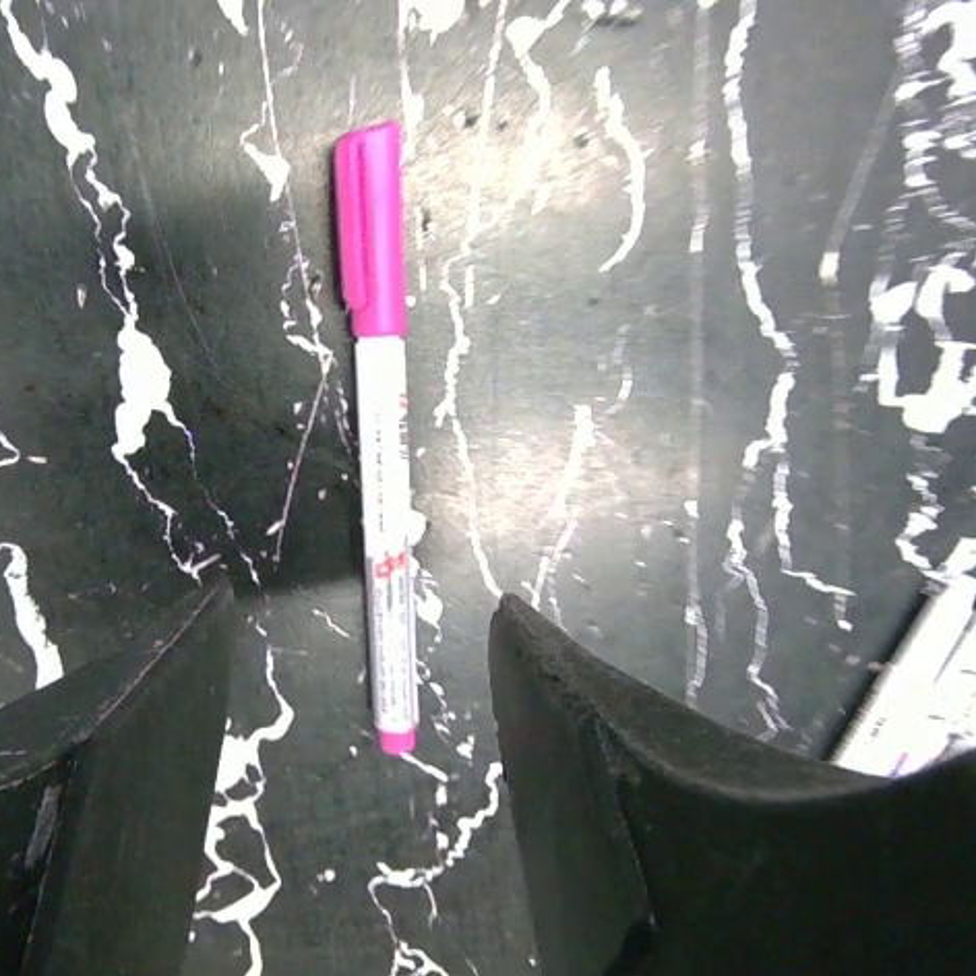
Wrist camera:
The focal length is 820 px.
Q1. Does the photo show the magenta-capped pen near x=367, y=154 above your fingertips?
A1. yes

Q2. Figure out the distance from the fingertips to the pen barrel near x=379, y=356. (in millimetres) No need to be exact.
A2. 52

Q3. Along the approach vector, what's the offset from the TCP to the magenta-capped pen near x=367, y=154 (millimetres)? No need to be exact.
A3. 69

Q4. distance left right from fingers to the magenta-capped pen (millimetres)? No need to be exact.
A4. right: 1

